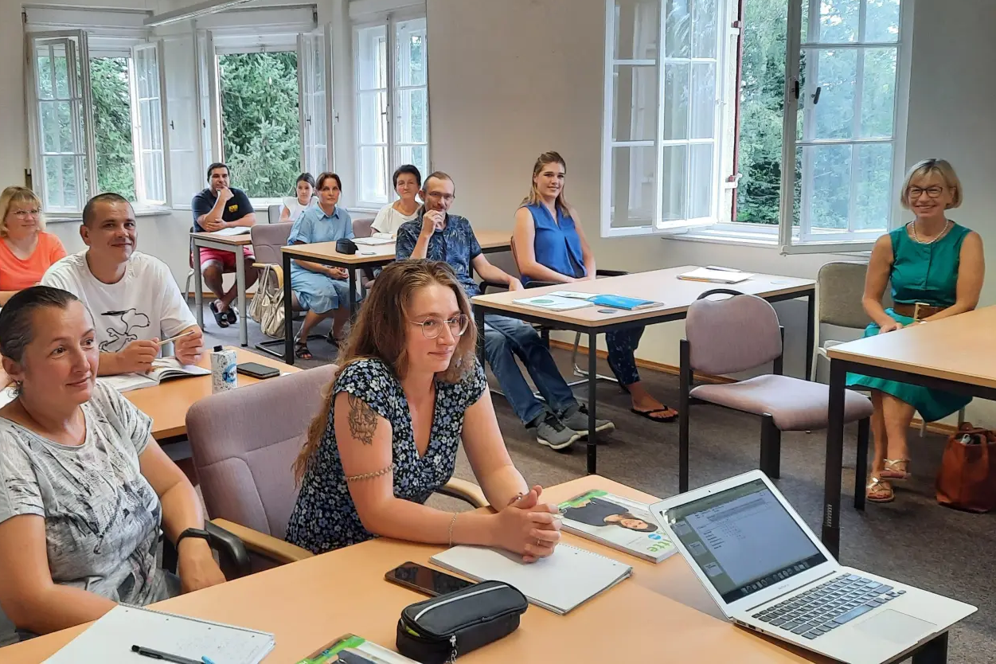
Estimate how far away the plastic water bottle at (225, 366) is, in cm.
260.2
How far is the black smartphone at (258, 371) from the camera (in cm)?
281.0
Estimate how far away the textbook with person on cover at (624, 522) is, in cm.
178.4
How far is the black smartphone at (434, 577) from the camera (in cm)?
155.8
